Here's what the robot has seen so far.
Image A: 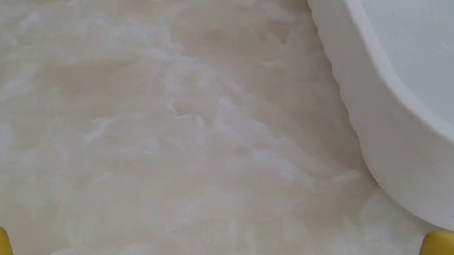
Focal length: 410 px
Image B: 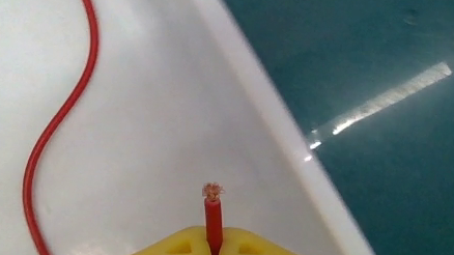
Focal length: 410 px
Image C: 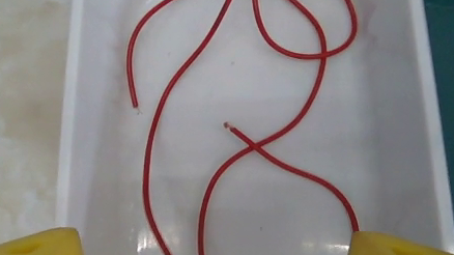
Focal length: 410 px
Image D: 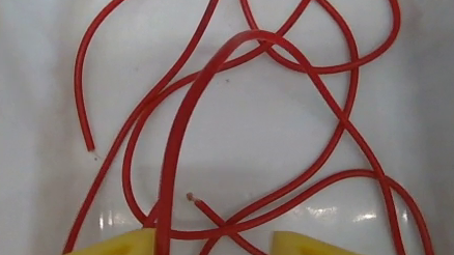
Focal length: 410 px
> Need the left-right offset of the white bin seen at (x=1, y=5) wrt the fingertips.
Left 0.065 meters.
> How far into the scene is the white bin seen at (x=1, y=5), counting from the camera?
0.122 meters.
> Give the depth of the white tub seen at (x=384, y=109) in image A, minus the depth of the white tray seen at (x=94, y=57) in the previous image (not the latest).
-0.072 meters.
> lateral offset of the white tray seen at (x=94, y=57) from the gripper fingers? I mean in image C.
Left 0.062 meters.
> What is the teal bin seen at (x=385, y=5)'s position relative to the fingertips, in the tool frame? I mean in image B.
Right 0.068 meters, up 0.035 meters, forward 0.095 meters.
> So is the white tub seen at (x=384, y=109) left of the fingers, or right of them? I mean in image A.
Right.
